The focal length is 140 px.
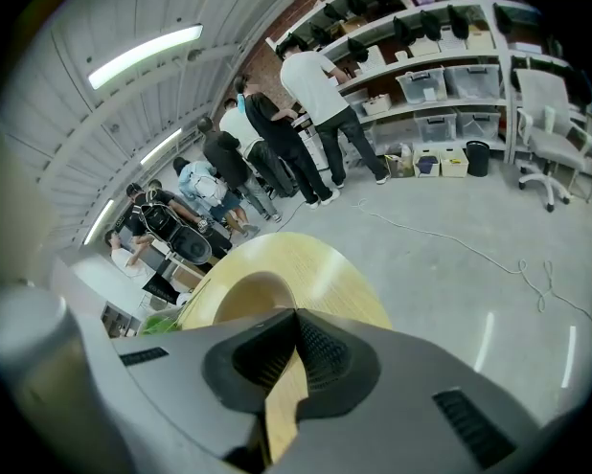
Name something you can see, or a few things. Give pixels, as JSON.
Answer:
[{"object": "bowl", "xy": [250, 286]}]

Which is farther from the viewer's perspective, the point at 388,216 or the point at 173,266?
the point at 173,266

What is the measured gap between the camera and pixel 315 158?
88.83 inches

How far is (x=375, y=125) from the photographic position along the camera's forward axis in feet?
4.676

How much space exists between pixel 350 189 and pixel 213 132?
1776 millimetres

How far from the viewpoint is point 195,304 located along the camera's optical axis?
0.369 metres

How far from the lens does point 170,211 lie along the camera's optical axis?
121.7 cm

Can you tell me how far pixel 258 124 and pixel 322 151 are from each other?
55.09 inches

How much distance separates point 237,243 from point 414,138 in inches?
116.86

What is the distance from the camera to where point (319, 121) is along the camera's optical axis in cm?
113.2

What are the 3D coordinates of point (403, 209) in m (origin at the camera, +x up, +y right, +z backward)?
(0.229, 0.878, -1.011)

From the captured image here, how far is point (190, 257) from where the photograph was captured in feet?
4.526

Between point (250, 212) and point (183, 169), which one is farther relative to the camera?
point (250, 212)

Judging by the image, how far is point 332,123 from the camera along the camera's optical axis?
43.84 inches

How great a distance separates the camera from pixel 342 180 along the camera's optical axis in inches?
65.22

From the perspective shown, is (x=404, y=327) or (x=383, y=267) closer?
(x=404, y=327)

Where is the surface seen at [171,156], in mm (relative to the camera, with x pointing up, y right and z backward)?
(2617, -4031, -3513)

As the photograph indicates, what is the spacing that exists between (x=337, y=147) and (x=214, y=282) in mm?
1614
